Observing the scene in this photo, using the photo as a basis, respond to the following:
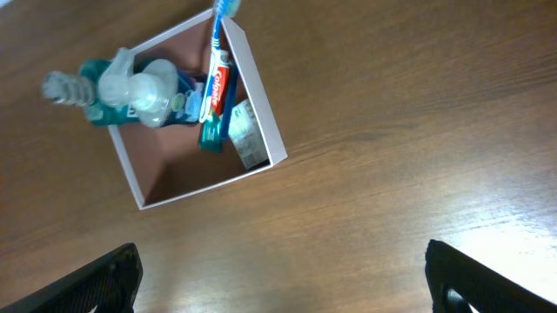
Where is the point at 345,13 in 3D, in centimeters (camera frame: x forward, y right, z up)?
(37.0, 9.2, 18.8)

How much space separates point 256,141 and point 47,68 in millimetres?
406

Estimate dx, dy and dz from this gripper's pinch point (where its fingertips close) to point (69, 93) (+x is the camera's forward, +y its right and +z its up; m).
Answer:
(0.180, -0.203, 0.096)

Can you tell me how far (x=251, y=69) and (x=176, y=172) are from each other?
0.205 metres

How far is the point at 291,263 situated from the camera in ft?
1.407

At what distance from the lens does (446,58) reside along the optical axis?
35.0 cm

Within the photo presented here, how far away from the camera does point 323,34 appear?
0.379 meters

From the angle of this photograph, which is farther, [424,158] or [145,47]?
[424,158]

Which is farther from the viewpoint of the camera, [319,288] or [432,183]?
[319,288]

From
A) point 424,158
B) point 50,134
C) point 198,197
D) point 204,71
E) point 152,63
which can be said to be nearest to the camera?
point 152,63

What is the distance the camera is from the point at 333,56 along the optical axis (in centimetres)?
38.0

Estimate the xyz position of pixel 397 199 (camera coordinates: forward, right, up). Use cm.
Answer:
(38.4, 16.5, -5.9)

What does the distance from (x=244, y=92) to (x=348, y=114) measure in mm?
151

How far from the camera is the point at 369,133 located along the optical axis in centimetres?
38.1

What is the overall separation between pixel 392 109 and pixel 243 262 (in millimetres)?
316

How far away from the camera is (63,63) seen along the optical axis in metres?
0.477

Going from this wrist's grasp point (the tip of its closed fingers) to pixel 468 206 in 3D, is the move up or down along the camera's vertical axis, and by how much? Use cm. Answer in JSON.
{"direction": "down", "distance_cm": 3.1}

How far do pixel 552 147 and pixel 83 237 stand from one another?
726 millimetres

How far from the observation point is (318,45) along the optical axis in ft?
1.255

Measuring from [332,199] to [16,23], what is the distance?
0.615m

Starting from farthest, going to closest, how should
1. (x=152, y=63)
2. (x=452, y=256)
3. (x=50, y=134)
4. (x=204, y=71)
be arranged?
(x=50, y=134)
(x=204, y=71)
(x=152, y=63)
(x=452, y=256)

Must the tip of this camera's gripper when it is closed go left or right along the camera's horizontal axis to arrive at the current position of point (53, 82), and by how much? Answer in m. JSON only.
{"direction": "left", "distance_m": 0.216}

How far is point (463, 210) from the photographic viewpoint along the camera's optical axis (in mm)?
367

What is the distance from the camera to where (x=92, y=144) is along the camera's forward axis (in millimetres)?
484

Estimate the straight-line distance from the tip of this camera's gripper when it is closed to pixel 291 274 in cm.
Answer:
36.7

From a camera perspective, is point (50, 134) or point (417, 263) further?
point (50, 134)

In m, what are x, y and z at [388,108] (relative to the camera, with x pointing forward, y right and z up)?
(0.372, 0.149, 0.063)
